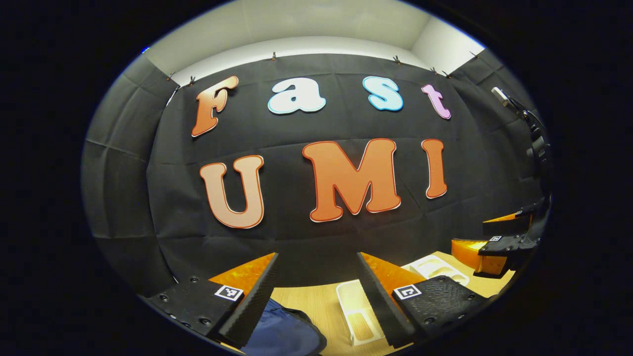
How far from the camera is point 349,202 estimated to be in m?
0.56

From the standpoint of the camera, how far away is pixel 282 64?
0.59 meters

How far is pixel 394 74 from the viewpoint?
0.61 m

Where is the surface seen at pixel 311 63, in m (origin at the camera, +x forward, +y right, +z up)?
(0.600, -0.018, 0.694)

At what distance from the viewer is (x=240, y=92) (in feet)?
1.92

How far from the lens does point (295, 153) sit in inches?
22.52

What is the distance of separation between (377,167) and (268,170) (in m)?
0.41

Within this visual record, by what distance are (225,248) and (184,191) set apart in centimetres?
35.6

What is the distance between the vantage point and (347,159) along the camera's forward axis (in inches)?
22.37

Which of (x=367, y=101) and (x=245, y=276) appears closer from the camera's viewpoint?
(x=245, y=276)

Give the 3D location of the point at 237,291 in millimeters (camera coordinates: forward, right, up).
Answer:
(63, -46, -74)

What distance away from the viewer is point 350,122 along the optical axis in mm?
585

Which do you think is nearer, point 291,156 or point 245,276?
point 245,276

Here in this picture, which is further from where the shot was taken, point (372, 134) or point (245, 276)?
point (372, 134)

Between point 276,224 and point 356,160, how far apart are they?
0.41 metres

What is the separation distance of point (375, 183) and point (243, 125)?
1.946ft

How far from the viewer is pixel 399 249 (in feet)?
1.90

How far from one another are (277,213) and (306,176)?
193 mm

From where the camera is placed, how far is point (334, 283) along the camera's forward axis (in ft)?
1.96

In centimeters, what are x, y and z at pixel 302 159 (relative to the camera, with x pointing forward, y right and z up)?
(57.1, -4.6, 9.0)

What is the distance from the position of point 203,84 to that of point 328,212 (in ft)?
3.47
